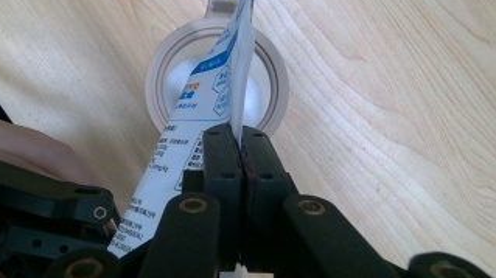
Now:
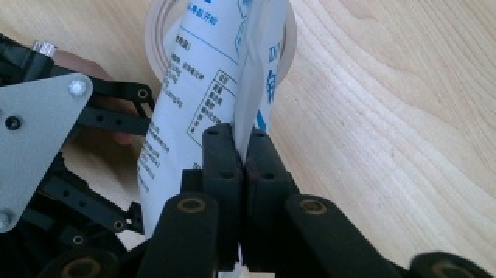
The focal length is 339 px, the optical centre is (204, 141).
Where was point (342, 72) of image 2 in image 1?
[332, 110]
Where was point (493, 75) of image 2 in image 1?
[473, 116]
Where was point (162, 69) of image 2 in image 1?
[162, 121]
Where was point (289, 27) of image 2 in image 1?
[281, 83]
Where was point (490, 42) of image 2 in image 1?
[470, 85]
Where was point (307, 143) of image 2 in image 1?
[297, 177]
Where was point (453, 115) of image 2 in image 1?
[435, 153]
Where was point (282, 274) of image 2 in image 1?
on the gripper
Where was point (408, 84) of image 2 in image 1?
[393, 123]
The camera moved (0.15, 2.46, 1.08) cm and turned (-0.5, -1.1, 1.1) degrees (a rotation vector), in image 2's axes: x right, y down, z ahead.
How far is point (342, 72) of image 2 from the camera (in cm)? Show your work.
Match in image 1: (332, 110)
Lens distortion: small
Without the rotation = (332, 110) rotated by (0.5, 1.1, -1.1) degrees = (339, 104)
Disparity in y = 104 - 72 = 32 px
Pixels from centre = 104 - 141 = -37 px
Depth = (focal length * move down - pixels from centre * move ahead) / disparity = (339 * 2.46 - (-37) * 1.08) / 32 = (833.94 - (-39.96)) / 32 = 873.9 / 32 = 27.3 cm
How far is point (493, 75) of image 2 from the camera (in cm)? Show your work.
Match in image 1: (473, 116)
Lens distortion: small
Without the rotation = (473, 116) rotated by (0.5, 1.1, -1.1) degrees = (483, 107)
Disparity in y = 107 - 75 = 32 px
Pixels from centre = 107 - 141 = -34 px
Depth = (focal length * move down - pixels from centre * move ahead) / disparity = (339 * 2.46 - (-34) * 1.08) / 32 = (833.94 - (-36.72)) / 32 = 870.66 / 32 = 27.2 cm
